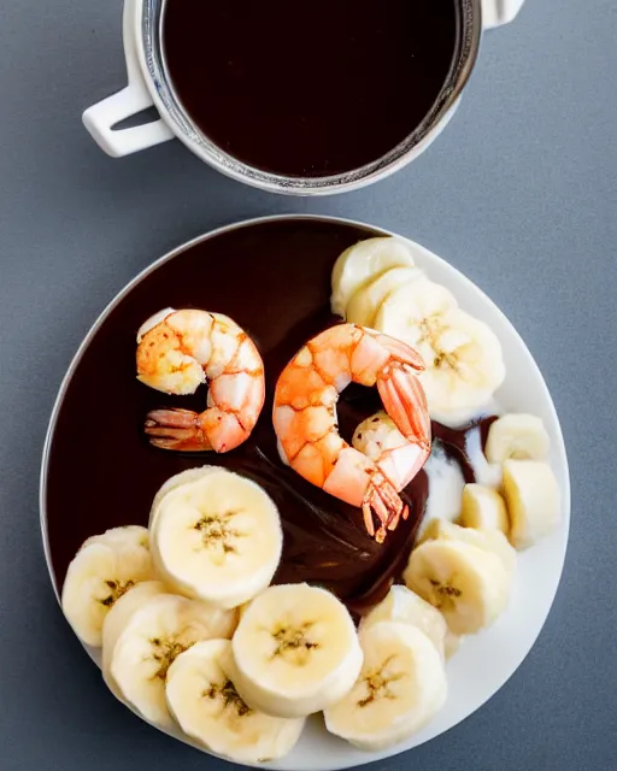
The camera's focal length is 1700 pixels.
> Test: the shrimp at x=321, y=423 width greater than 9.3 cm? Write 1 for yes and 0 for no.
0
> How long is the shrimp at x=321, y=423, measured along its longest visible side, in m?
It measures roughly 0.057 m.
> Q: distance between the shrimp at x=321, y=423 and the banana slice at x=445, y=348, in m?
The distance is about 0.044 m.
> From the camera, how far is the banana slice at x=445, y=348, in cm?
Somewhere near 46.1 cm.
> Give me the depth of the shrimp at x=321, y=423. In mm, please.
441 mm, roughly.
